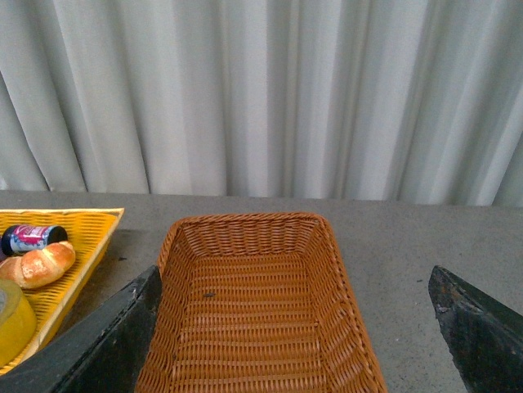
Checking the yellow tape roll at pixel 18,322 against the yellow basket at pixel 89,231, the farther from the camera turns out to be the yellow basket.
